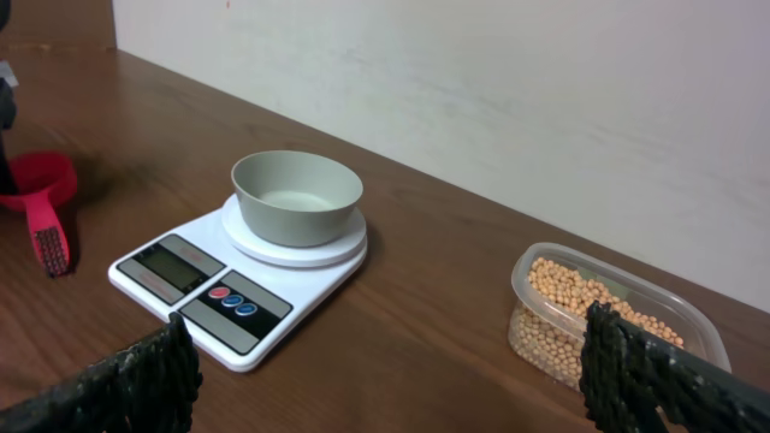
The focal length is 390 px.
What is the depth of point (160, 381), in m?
0.082
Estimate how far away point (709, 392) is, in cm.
6.1
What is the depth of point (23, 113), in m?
0.552
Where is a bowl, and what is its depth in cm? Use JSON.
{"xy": [297, 190], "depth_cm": 41.6}
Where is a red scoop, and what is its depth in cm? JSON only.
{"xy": [41, 170], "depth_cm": 38.8}
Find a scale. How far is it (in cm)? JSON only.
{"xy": [244, 284], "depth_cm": 32.1}
